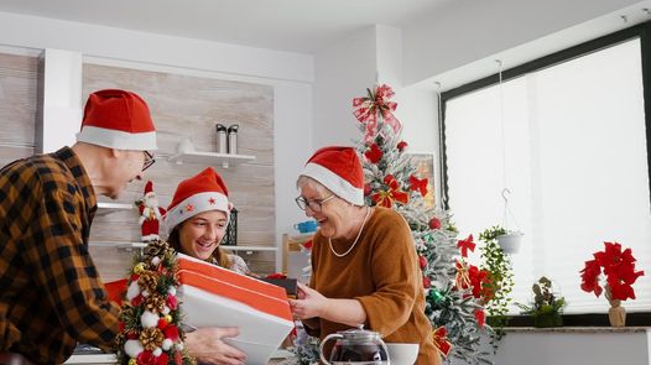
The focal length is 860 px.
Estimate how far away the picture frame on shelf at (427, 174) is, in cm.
538.7
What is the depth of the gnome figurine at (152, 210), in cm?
512.9
